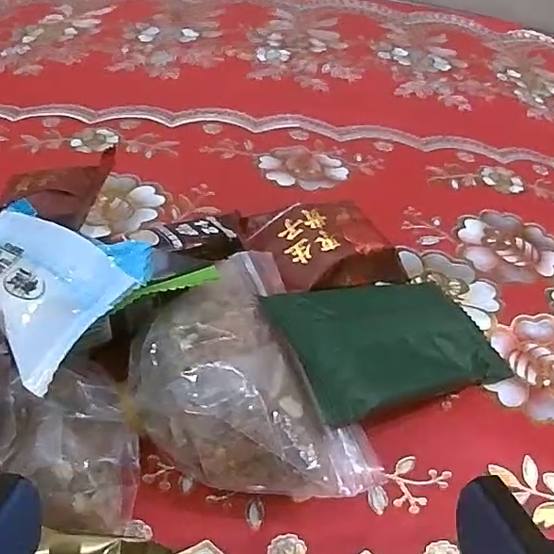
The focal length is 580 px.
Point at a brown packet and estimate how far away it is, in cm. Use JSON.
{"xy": [326, 245], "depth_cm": 22.0}
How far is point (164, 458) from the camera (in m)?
0.19
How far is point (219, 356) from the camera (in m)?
0.17
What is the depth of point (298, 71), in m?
0.39
